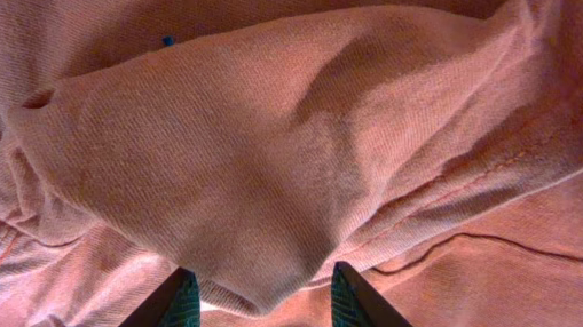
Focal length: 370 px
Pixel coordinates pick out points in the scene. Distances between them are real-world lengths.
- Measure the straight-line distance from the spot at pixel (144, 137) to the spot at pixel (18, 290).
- 74 mm
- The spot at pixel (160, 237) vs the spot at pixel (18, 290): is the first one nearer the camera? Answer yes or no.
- yes
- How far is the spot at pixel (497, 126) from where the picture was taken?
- 96 mm
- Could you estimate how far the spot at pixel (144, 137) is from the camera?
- 76 mm
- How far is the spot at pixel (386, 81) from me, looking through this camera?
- 81 mm
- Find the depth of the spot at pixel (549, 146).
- 94 mm
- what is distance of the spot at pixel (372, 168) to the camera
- 86 mm
